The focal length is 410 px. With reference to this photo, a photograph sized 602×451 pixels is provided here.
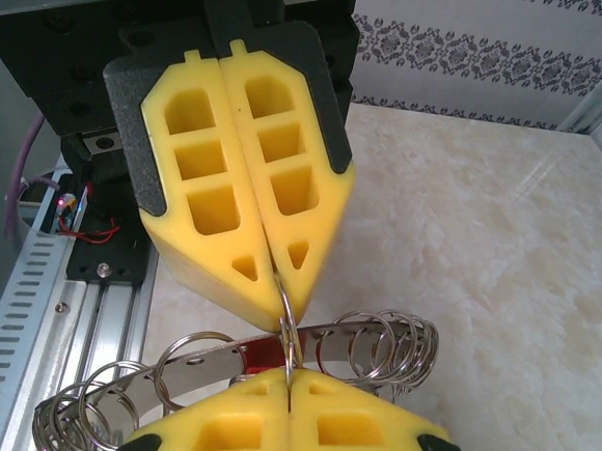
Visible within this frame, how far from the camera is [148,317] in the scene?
37.1 centimetres

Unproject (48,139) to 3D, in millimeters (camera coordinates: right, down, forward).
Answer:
(-301, -103, 476)

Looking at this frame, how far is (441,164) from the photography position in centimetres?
60.5

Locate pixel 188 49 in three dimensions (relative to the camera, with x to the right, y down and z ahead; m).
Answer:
(-0.028, -0.043, 0.100)

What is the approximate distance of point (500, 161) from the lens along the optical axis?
25.30 inches

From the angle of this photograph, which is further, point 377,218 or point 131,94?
point 377,218

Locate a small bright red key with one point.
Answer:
(258, 351)

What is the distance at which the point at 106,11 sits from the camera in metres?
0.099

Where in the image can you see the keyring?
(200, 363)

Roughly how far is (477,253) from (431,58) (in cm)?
35.7

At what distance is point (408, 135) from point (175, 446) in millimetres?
625

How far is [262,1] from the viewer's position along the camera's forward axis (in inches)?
4.21

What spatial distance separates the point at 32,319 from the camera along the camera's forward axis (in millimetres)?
346

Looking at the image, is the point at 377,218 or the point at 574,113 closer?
the point at 377,218

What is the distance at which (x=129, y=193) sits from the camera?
1.265 feet

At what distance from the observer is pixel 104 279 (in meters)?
0.377

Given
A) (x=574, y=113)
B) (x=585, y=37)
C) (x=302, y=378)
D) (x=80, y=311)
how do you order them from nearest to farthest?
(x=302, y=378), (x=80, y=311), (x=585, y=37), (x=574, y=113)

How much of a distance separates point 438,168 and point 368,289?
0.252 metres
